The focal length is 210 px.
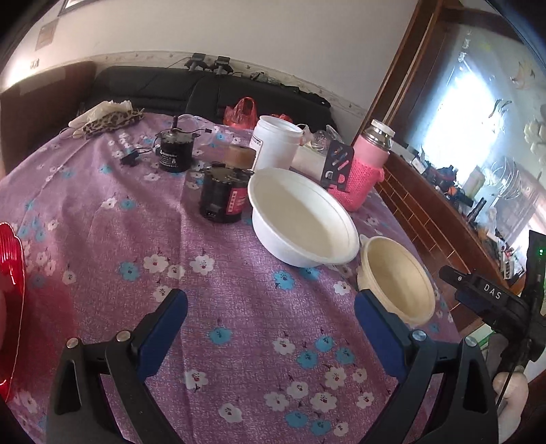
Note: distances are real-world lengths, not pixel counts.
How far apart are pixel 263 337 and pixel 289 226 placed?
14.5 cm

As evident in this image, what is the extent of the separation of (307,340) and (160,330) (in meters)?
0.155

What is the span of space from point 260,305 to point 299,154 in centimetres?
41.4

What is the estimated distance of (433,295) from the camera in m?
0.234

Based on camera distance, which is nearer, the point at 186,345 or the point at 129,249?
the point at 186,345

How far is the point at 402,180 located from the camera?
97.1 cm

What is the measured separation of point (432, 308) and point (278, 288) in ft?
0.727

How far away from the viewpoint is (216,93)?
108.0cm

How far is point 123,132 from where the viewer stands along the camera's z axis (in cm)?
35.7

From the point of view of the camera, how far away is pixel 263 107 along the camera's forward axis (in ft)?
3.888

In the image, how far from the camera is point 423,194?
825mm

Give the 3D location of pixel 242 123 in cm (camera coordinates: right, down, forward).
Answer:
(-14.6, -53.5, 94.6)

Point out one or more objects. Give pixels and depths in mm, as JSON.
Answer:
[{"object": "white tub", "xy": [275, 142], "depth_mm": 322}, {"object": "pink knitted flask", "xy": [365, 167], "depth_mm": 340}, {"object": "black-and-red can", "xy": [224, 195], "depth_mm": 235}]

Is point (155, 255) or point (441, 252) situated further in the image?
point (441, 252)

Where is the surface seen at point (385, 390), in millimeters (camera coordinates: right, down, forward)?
(128, 180, 158)

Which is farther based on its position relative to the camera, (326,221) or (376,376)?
(326,221)

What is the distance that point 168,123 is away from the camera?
44.6 cm

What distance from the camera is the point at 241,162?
0.758ft
